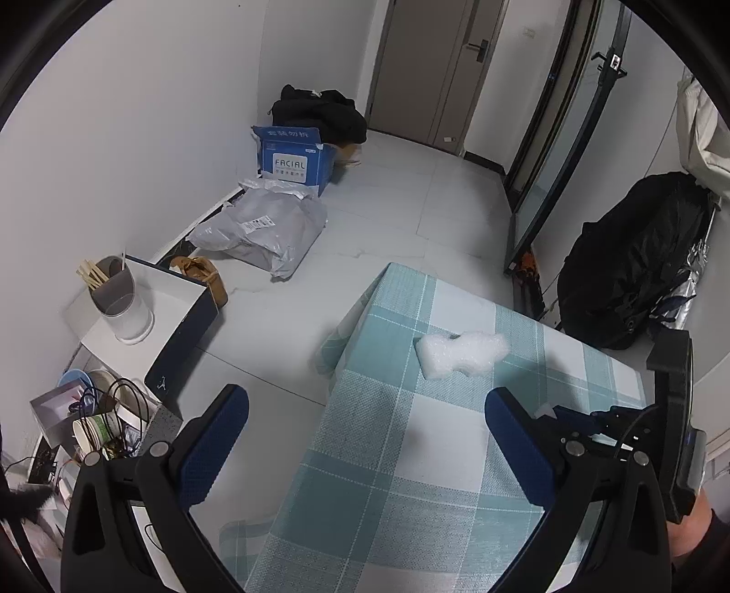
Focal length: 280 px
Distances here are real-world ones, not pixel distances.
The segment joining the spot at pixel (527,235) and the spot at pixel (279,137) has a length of 99.9 cm.
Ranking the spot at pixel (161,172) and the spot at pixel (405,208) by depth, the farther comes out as the spot at pixel (405,208).
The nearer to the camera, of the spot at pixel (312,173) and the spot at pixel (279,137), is the spot at pixel (279,137).
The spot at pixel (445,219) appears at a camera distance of 123.0 cm.
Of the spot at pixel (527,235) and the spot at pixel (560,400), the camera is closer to the spot at pixel (560,400).
